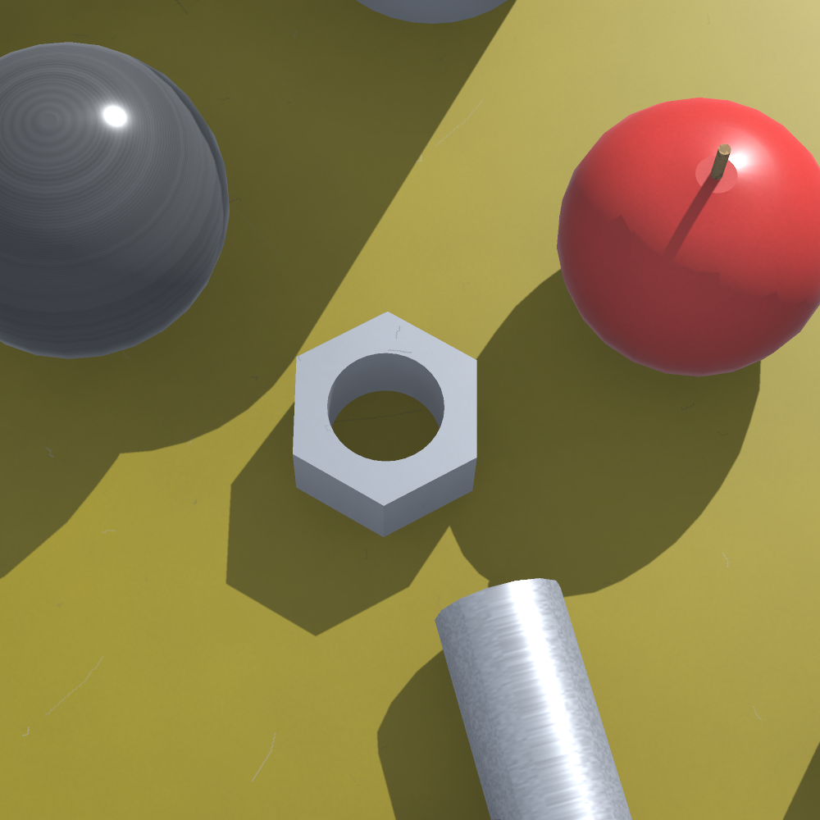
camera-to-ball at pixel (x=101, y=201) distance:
38.9 cm
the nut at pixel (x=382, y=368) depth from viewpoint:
43.0 cm
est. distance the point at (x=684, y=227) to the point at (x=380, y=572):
9.8 cm
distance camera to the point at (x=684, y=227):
39.8 cm
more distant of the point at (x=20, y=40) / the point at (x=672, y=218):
The point at (x=20, y=40)
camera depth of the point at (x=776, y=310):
40.6 cm
